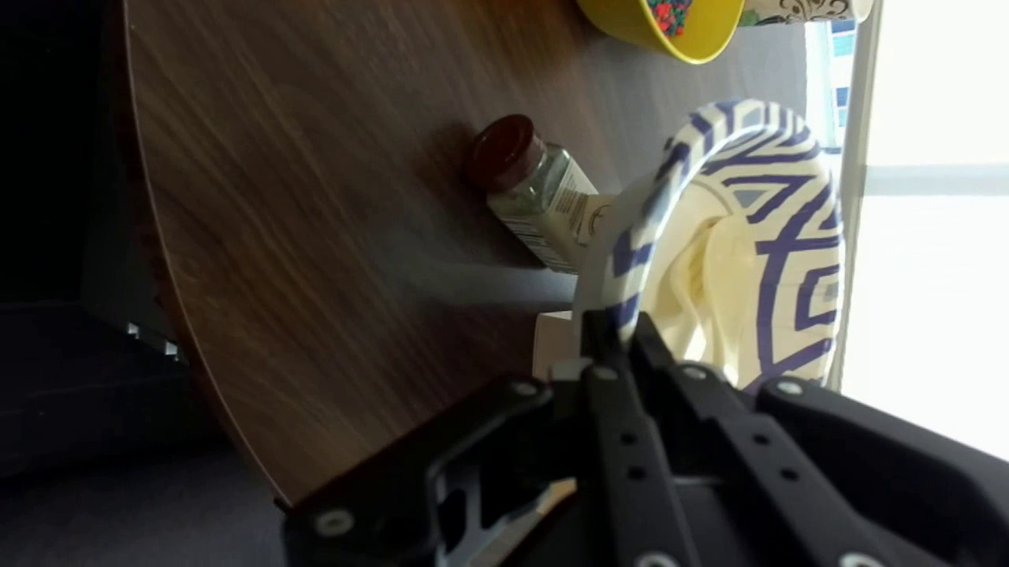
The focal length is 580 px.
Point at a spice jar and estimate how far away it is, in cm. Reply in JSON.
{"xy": [523, 170], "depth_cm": 29.9}
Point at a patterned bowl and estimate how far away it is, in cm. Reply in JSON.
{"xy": [741, 154], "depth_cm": 19.5}
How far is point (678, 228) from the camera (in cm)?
20.8
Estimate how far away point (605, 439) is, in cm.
9.6
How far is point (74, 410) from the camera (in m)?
1.017
